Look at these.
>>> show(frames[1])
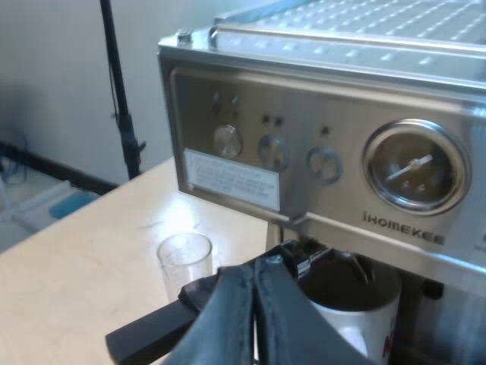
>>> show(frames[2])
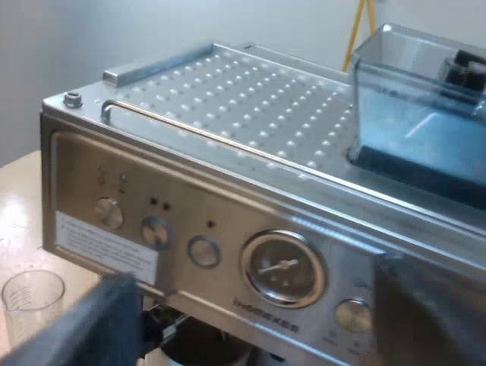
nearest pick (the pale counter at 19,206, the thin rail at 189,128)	the thin rail
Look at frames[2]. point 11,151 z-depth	149.6 cm
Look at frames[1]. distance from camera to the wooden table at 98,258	61.3 cm
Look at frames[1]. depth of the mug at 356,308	32.6 cm
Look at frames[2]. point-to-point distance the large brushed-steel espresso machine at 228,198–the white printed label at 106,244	9.0 cm
